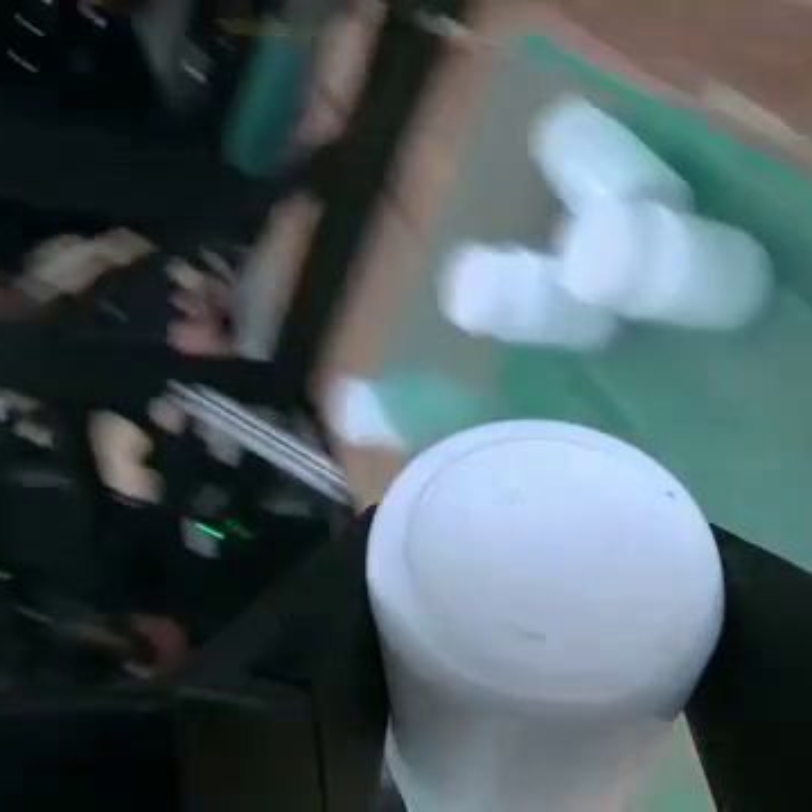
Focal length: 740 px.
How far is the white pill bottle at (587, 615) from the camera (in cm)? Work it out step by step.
Actual size ≈ 3.7 cm
Edges: (373, 615), (722, 615)
Apparent size = 722 - 373 = 349 px
Distance from the camera = focal length * actual size / apparent size = 740 * 3.7 / 349 = 7.8 cm
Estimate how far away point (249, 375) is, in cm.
59.2
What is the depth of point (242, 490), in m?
0.73
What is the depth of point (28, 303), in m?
0.49
